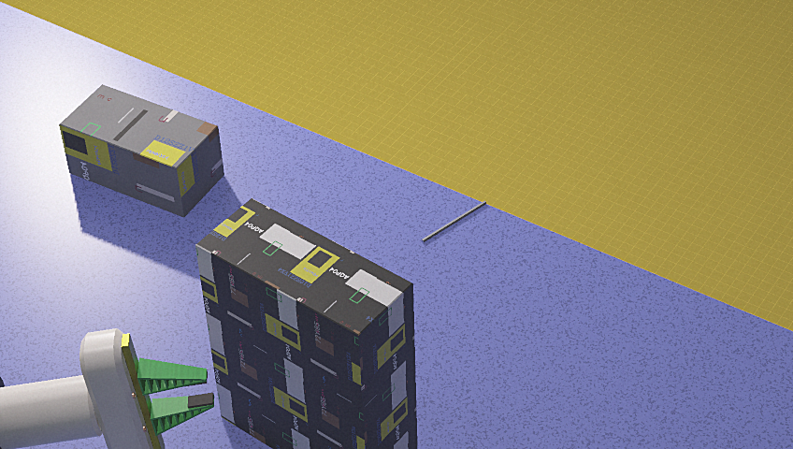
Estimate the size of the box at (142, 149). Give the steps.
Real size ≈ 16.1 cm
Opposite edges: (63, 120), (220, 179)
Size in the image = √((220 − 63)² + (179 − 120)²) = 168 px
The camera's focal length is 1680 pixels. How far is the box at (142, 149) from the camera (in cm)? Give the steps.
Distance from the camera = focal length × real size / size in the image = 1680 × 16.1 / 168 = 161.0 cm
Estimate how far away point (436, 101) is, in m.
3.037
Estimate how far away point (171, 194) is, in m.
1.600
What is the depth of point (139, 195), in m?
1.628
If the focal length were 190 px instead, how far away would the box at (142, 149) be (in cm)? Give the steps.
Distance from the camera = focal length × real size / size in the image = 190 × 16.1 / 168 = 18.2 cm
